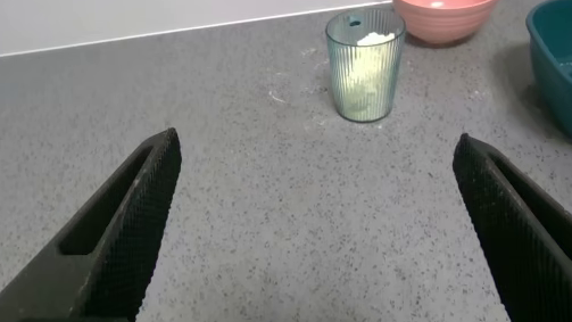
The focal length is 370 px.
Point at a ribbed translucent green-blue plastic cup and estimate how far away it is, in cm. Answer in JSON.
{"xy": [365, 64], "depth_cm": 38.0}
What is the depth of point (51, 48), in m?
0.737
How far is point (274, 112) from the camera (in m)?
0.489
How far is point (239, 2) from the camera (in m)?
0.670
